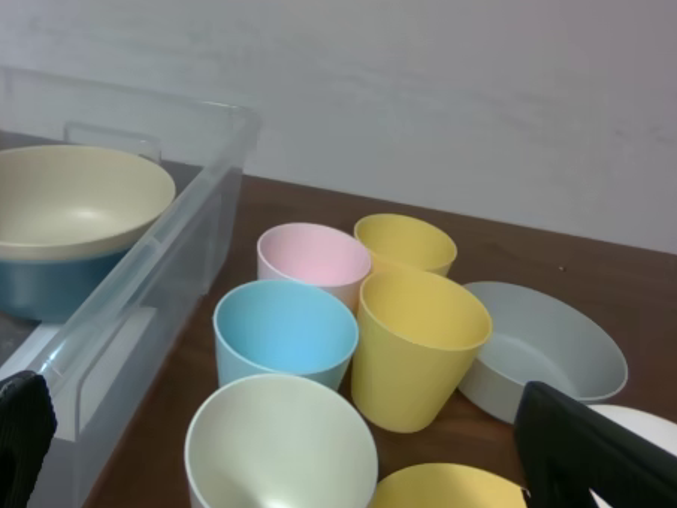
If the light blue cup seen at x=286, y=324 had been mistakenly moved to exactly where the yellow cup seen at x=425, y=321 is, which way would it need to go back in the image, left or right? left
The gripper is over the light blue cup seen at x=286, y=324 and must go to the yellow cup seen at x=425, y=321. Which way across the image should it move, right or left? right
